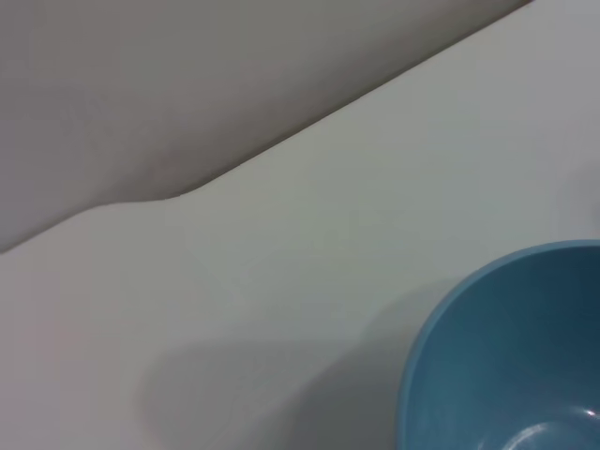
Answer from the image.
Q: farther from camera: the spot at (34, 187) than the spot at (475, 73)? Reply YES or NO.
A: NO
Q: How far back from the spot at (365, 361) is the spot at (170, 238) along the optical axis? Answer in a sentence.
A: Compared with the spot at (365, 361), the spot at (170, 238) is farther from the lens by 42mm.
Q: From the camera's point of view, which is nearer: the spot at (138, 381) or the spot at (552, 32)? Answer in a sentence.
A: Of the spot at (138, 381) and the spot at (552, 32), the one in front from the camera's view is the spot at (138, 381).
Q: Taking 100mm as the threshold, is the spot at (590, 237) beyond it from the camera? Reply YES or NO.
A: YES
